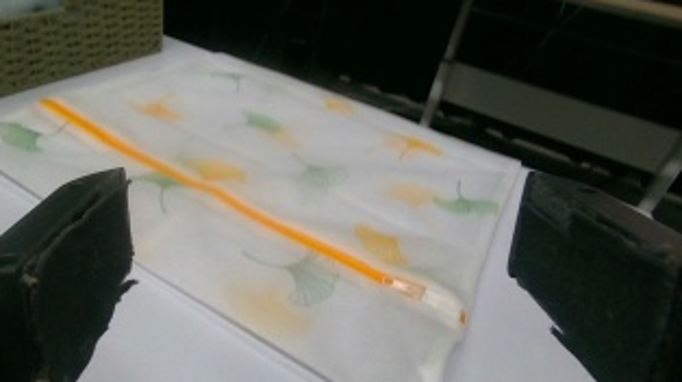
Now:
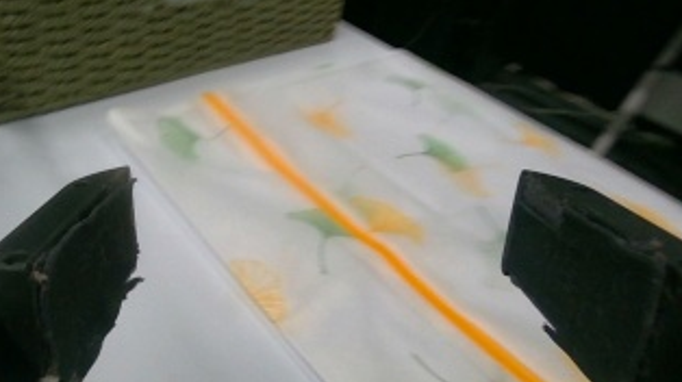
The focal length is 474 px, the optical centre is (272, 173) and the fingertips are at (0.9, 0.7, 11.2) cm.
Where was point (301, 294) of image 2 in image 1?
[146, 227]
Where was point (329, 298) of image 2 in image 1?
[169, 227]
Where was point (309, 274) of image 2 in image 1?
[152, 214]
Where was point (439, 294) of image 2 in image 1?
[263, 212]
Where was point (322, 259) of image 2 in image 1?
[162, 202]
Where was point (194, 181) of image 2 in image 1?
[38, 166]
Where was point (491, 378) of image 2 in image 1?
[303, 256]
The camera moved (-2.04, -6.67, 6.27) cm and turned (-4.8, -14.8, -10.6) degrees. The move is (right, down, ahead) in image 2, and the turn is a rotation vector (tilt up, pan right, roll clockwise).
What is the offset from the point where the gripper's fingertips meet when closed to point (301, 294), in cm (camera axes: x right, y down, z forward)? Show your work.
Match in image 1: (146, 227)
Lens distortion: small
Without the rotation = (146, 227) rotated by (4.8, 14.8, 10.6) degrees = (267, 174)
Disparity in y = 174 − 294 = -120 px
Pixels from centre = 174 − 173 = 1 px
Depth = (focal length × move down − pixels from centre × move ahead) ÷ disparity = (474 × (-6.67) − 1 × 6.27) ÷ (-120) = (-3161.58 − 6.27) ÷ (-120) = -3167.85 ÷ (-120) = 26.4 cm
Right of the camera = (x − centre x) × depth ÷ focal length = (301 − 272) × 26.4 ÷ 474 = 1.6 cm
Down from the camera = (y − centre y) × depth ÷ focal length = (294 − 173) × 26.4 ÷ 474 = 6.7 cm
Offset = (right, down, depth) − fingertips = (1.6, 6.7, 26.4) − (0.9, 0.7, 11.2) = (0.7, 6.0, 15.2) cm
Would closing now pinch that exact spot? no
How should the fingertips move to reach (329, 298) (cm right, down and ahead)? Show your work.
Match in image 1: (169, 227)
Lens distortion: small
Without the rotation = (169, 227) rotated by (4.8, 14.8, 10.6) degrees = (288, 178)
Disparity in y = 178 − 298 = -120 px
Pixels from centre = 178 − 173 = 5 px
Depth = (focal length × move down − pixels from centre × move ahead) ÷ disparity = (474 × (-6.67) − 5 × 6.27) ÷ (-120) = (-3161.58 − 31.35) ÷ (-120) = -3192.93 ÷ (-120) = 26.6 cm
Right of the camera = (x − centre x) × depth ÷ focal length = (329 − 272) × 26.6 ÷ 474 = 3.2 cm
Down from the camera = (y − centre y) × depth ÷ focal length = (298 − 173) × 26.6 ÷ 474 = 7.0 cm
Offset = (right, down, depth) − fingertips = (3.2, 7.0, 26.6) − (0.9, 0.7, 11.2) = (2.3, 6.3, 15.4) cm
Would closing now pinch that exact spot? no
